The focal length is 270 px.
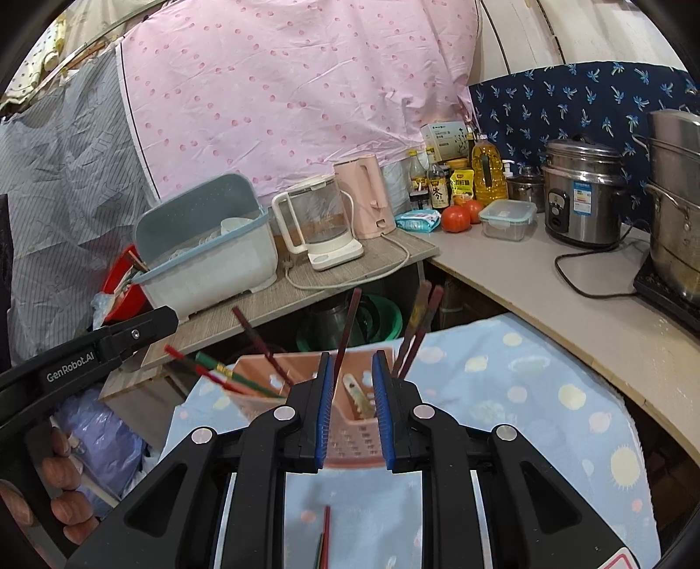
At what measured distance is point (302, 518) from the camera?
0.772 ft

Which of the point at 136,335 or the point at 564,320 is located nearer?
the point at 136,335

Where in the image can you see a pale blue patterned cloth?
(502,394)

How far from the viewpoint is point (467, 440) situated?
0.225ft

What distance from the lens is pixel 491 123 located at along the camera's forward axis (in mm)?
856

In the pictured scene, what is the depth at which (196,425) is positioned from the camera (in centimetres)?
39.3

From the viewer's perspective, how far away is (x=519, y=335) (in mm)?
403

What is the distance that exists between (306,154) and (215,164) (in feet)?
0.977

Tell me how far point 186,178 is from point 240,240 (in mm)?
379

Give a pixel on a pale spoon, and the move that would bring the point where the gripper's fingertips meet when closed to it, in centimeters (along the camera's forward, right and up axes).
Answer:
(357, 396), offset (15.5, 0.4, -7.5)

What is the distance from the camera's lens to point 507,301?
1.426 feet

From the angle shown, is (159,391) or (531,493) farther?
(159,391)

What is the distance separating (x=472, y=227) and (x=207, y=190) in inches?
30.78

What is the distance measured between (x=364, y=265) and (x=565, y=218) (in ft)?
1.717

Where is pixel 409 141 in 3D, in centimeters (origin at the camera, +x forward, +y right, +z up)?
(91.6, 22.1, 59.4)

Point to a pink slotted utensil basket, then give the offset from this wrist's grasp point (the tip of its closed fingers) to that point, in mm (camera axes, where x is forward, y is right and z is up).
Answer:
(354, 442), offset (133, 2, -123)

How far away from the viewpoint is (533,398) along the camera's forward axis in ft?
0.952

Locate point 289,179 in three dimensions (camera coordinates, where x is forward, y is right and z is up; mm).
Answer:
(811, -204, 375)

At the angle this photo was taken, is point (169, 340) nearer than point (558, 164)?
No

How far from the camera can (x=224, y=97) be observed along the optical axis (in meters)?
0.611
